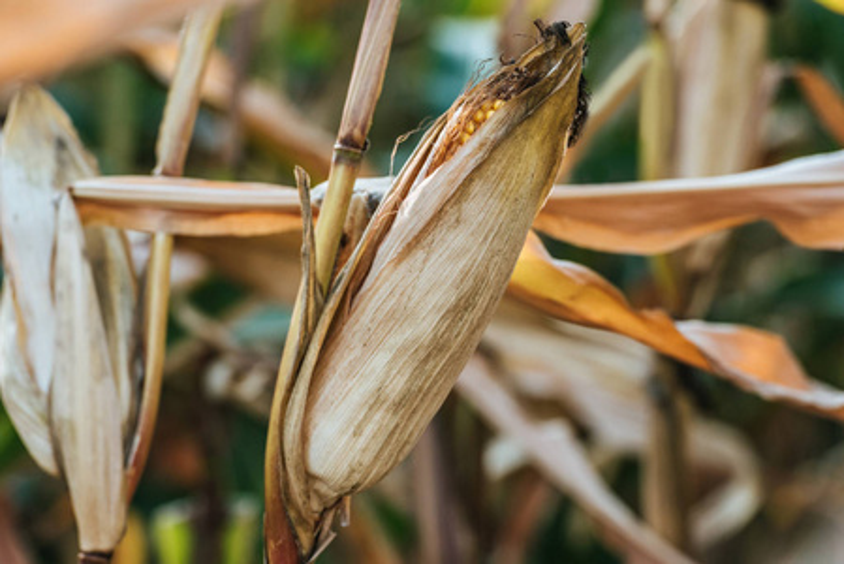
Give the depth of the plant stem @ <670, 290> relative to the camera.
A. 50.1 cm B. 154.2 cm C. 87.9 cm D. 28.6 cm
C
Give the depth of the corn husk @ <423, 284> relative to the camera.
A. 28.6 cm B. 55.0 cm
B
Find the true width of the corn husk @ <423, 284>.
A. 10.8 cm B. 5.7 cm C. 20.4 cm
B
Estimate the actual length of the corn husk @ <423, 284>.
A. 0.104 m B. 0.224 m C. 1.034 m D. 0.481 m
B
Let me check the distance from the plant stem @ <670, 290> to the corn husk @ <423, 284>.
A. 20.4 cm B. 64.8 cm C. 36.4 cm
C
